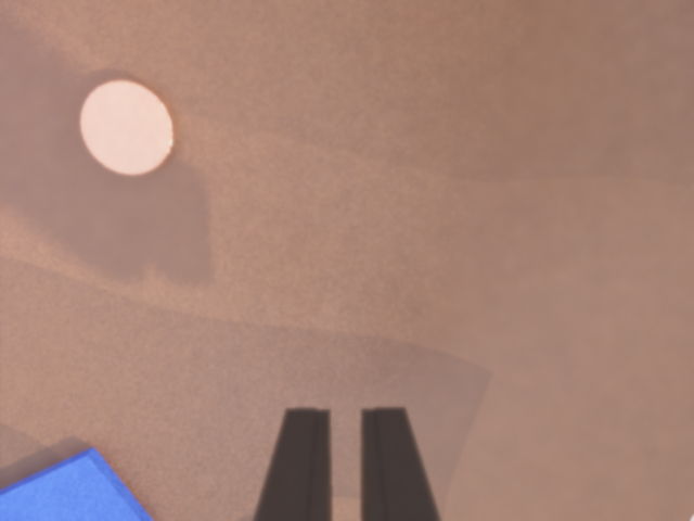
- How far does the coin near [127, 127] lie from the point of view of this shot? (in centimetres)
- About 10.4 cm from the camera.
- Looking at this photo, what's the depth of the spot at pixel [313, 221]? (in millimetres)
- I'd estimate 112 mm.
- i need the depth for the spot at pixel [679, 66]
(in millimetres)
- The depth is 101 mm.
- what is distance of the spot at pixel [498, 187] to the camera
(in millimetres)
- Maybe 109 mm.
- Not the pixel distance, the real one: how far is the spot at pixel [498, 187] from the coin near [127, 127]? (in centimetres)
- Around 7.6 cm.
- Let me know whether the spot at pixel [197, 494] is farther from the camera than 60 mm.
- Yes.
